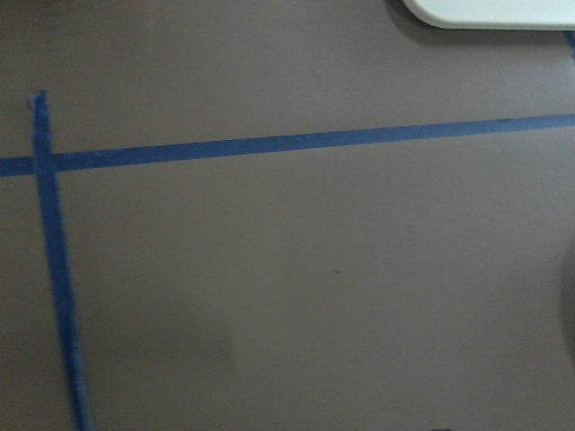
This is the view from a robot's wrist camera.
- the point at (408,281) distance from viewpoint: 10.3 in
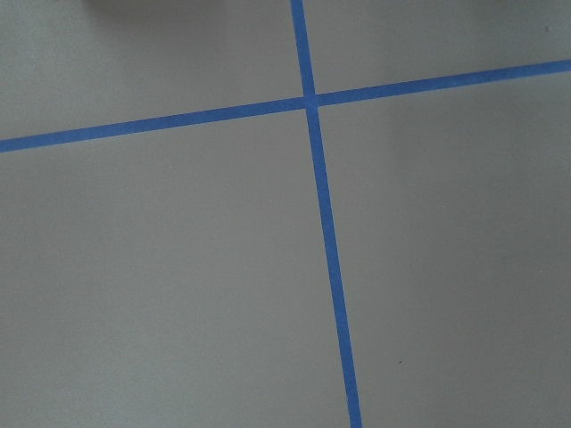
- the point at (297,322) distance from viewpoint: 14.0 in
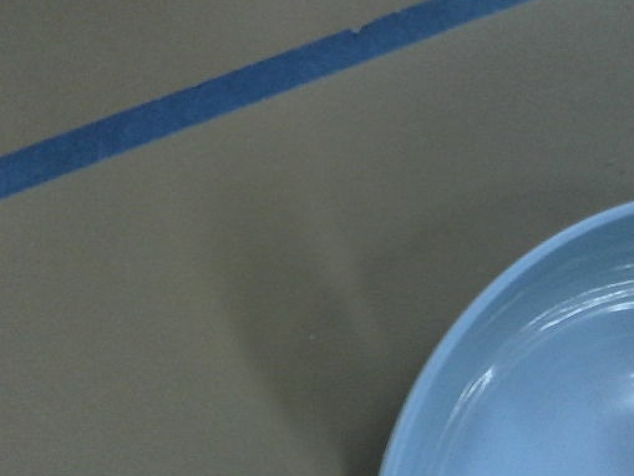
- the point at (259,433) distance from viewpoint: 6.4 in
